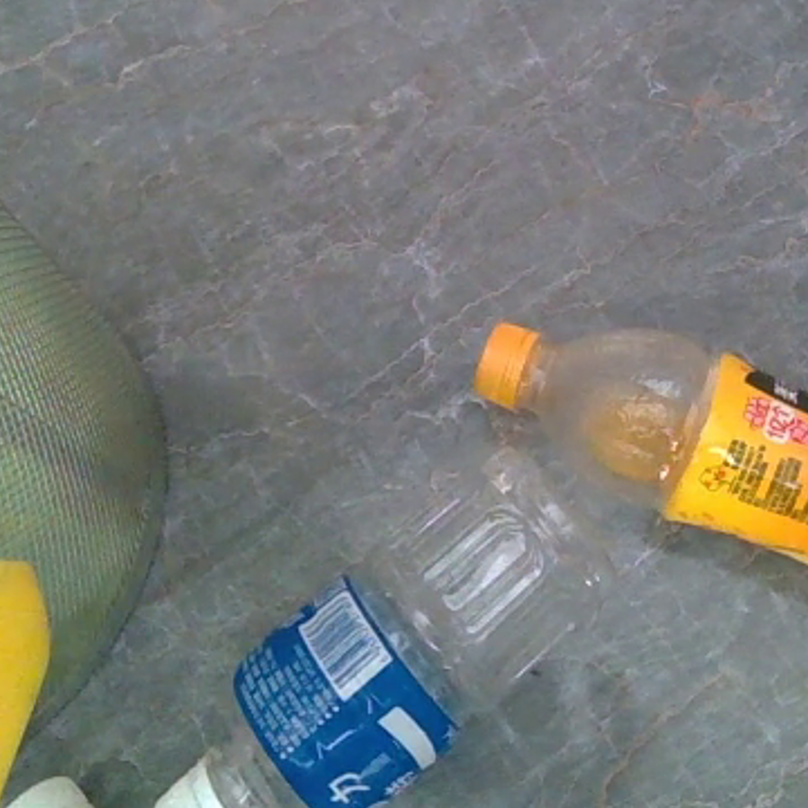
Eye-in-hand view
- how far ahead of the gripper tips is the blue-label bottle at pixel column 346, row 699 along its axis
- 4.3 in
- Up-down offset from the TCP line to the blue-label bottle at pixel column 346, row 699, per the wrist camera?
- 6.0 in down
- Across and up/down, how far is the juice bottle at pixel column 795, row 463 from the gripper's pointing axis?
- 4.1 in right, 4.2 in down
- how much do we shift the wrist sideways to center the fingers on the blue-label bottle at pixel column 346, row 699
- 1.5 in left
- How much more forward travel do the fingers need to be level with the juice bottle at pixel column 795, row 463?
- 6.3 in
